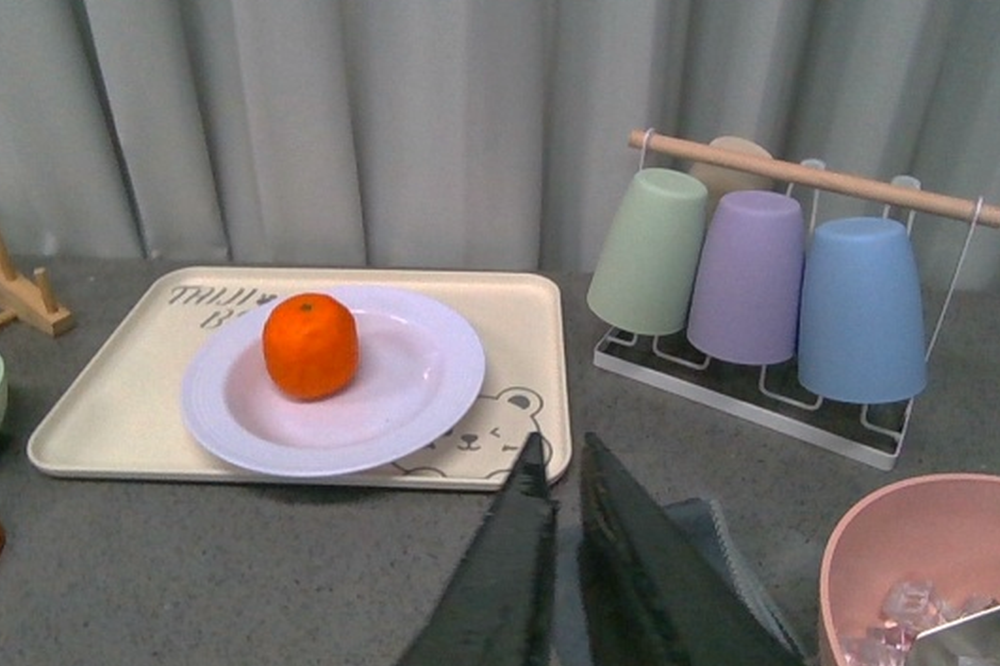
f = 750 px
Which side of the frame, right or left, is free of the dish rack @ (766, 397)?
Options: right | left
left
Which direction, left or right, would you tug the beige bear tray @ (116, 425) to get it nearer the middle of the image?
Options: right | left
right
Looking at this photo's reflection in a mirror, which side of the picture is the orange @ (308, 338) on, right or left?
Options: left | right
right
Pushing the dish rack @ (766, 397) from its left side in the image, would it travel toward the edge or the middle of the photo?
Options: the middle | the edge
the edge
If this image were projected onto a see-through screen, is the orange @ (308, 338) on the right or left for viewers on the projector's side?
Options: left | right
left
